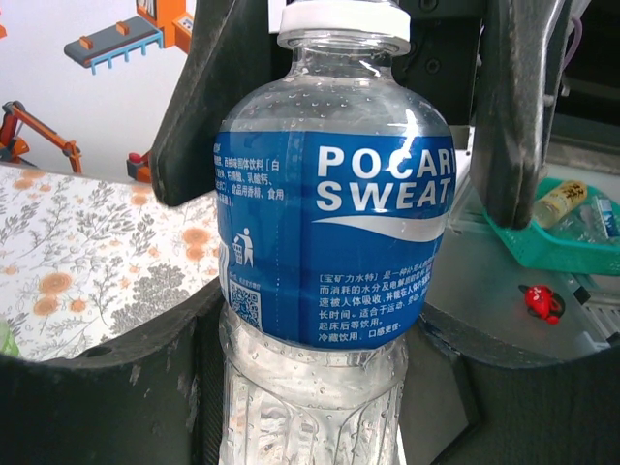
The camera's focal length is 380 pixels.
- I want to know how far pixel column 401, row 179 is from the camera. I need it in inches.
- 3.0 in
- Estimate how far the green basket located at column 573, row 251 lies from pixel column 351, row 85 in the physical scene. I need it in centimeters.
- 85.8 cm
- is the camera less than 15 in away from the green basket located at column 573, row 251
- no
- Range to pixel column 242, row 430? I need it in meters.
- 0.102 m
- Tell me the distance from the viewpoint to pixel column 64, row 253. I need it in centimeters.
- 58.3 cm
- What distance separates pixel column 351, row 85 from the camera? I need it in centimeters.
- 8.4 cm
